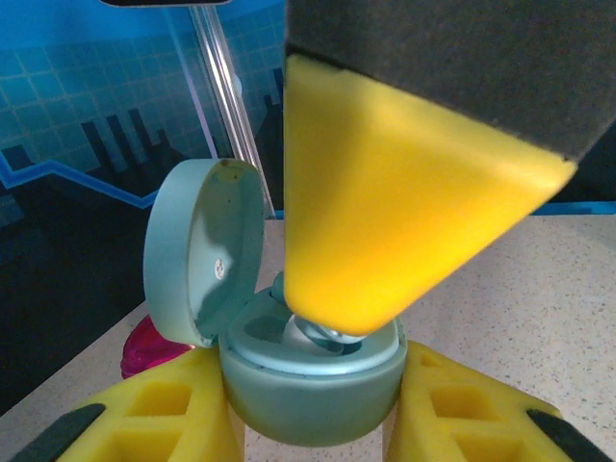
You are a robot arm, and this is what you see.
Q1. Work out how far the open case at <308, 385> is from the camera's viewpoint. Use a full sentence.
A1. In this image, the depth of the open case at <308, 385> is roughly 59 millimeters.

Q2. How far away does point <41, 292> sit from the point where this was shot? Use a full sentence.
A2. The scene depth at point <41, 292> is 501 millimeters.

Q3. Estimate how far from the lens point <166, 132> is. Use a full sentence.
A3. Measured from the camera, point <166, 132> is 682 millimeters away.

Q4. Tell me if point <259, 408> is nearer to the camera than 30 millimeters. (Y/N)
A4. N.

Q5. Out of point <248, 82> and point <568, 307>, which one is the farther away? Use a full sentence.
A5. Of the two, point <248, 82> and point <568, 307>, the farther is point <248, 82>.

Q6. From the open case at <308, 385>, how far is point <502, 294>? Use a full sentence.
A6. The segment joining the open case at <308, 385> and point <502, 294> has a length of 454 millimeters.

